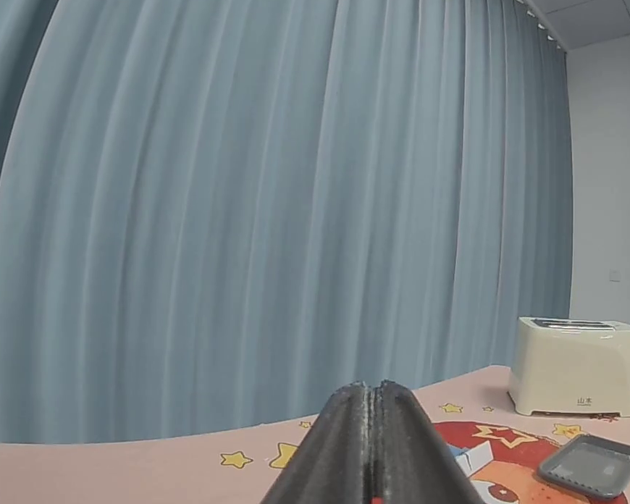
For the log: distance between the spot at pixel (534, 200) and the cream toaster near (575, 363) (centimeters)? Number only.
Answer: 182.8
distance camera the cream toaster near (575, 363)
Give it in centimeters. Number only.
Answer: 55.2
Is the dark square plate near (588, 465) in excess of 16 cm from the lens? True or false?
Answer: True
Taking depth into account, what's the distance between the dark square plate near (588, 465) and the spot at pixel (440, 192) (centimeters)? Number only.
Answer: 126.1
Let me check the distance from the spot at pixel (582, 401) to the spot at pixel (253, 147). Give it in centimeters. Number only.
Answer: 97.3
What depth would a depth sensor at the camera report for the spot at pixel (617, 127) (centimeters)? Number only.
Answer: 222.3
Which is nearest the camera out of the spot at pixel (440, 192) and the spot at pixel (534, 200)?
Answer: spot at pixel (440, 192)
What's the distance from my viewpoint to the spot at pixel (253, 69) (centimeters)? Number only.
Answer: 101.7
